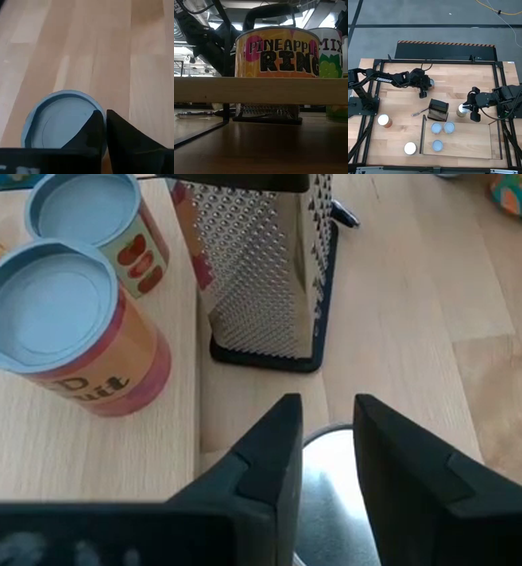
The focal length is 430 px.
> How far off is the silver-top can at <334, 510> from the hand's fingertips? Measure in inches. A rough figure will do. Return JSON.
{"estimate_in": 3}
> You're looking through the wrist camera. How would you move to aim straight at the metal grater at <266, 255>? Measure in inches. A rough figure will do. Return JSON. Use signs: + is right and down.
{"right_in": -1, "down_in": -1}
